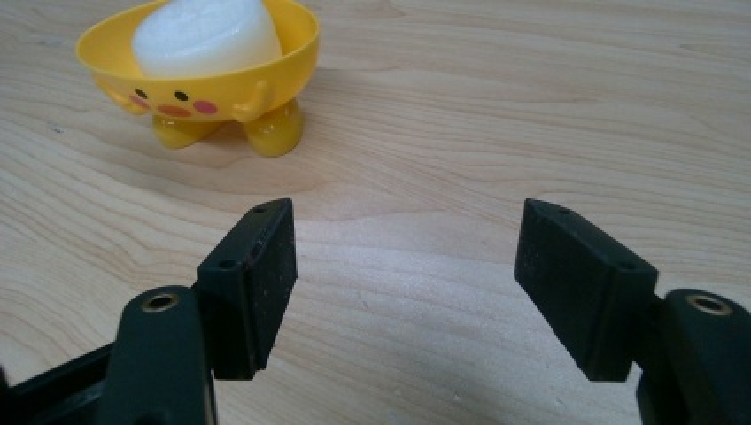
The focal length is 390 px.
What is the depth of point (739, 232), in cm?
15.4
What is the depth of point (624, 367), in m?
0.074
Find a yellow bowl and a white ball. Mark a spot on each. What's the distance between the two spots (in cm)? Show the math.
Yellow bowl: pixel (247, 94), depth ≈ 16.8 cm
White ball: pixel (202, 38), depth ≈ 16.5 cm
Offset across the image ≈ 3.0 cm
Depth offset = 16.8 − 16.5 = 0.3 cm
Total distance = √(offset across the image² + depth offset²) = √(3.0² + 0.3²) = 3.0 cm
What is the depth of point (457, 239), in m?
0.166
